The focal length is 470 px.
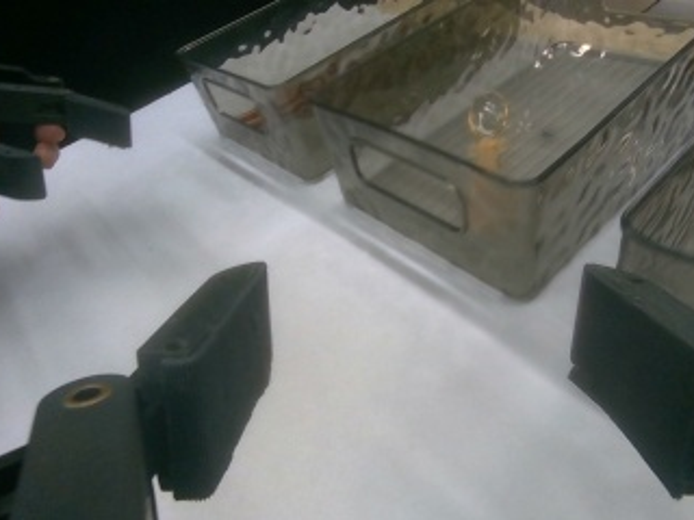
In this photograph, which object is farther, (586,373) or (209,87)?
(209,87)

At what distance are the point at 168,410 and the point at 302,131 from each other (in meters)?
0.275

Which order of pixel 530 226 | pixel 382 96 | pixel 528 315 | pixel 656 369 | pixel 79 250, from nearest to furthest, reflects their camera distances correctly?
pixel 656 369 → pixel 530 226 → pixel 528 315 → pixel 382 96 → pixel 79 250

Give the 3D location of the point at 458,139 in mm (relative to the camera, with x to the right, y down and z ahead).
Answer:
(81, -87, 336)

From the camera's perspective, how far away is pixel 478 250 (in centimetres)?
22.7

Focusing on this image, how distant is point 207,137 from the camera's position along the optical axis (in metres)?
0.442

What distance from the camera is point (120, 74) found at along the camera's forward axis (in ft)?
1.956

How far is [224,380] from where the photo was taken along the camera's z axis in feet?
0.243

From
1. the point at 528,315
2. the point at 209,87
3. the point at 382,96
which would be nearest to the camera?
the point at 528,315

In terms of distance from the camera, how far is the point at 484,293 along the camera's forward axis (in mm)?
241

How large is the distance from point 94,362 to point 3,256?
0.565 ft

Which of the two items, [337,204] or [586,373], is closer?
[586,373]

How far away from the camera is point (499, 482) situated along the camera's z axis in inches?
7.00

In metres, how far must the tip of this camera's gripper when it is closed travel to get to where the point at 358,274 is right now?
0.163

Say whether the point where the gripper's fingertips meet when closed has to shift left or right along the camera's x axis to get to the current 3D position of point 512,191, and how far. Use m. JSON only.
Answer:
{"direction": "right", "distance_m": 0.049}

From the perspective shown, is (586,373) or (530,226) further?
(530,226)

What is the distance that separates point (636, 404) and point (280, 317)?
211mm

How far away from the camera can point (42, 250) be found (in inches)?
14.77

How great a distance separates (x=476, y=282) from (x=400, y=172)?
113 mm

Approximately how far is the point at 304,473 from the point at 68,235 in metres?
0.292

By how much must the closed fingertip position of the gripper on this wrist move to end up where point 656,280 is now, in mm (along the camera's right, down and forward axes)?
(88, 0, 40)

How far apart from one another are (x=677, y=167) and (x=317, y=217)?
210 millimetres

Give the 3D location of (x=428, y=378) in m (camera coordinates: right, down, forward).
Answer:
(0.038, 0.055, 0.217)

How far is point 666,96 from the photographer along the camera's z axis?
0.731 feet

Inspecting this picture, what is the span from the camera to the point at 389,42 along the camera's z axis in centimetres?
32.9

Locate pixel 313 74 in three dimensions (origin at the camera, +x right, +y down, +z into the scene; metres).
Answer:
(-0.021, -0.119, 0.305)

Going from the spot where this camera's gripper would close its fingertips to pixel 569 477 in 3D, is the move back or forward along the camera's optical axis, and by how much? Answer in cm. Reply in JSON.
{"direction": "forward", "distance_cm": 6.0}
